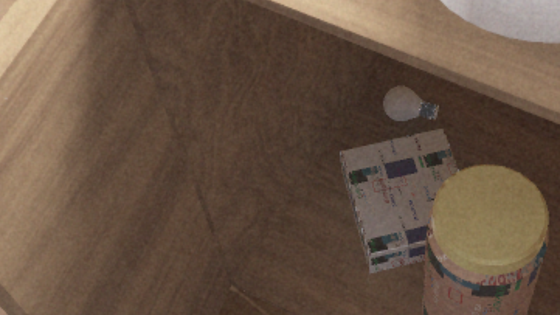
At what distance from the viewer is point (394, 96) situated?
61.1 centimetres

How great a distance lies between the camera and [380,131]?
62.6cm

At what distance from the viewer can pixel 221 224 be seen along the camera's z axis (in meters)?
0.515

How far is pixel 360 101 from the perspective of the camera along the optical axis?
64.3 centimetres

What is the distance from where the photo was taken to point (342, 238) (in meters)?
0.582
